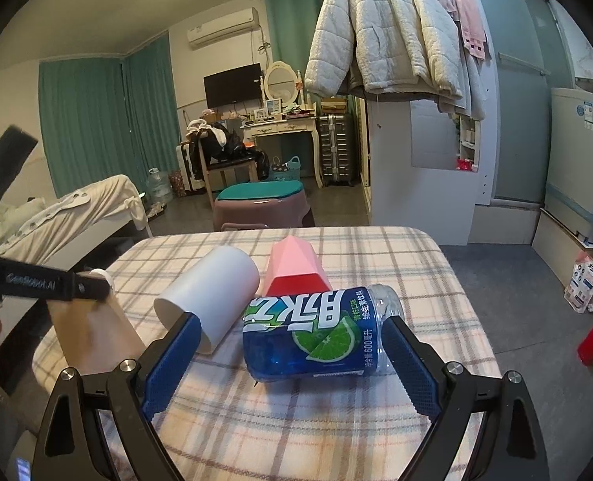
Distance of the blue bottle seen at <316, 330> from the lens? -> 14.4 centimetres.
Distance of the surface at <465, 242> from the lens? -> 118.3 centimetres.
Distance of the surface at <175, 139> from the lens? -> 287.5 centimetres.
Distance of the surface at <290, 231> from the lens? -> 41.4 centimetres.
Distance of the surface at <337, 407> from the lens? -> 14.7 centimetres.
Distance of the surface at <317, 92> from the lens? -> 78.1 centimetres.
